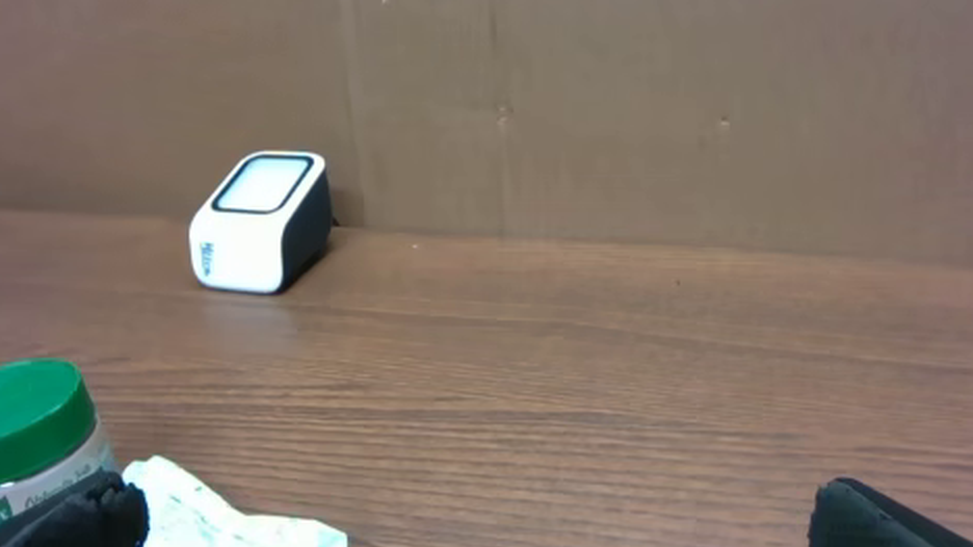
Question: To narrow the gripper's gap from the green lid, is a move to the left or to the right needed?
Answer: Left

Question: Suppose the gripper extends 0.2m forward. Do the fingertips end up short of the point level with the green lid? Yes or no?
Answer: No

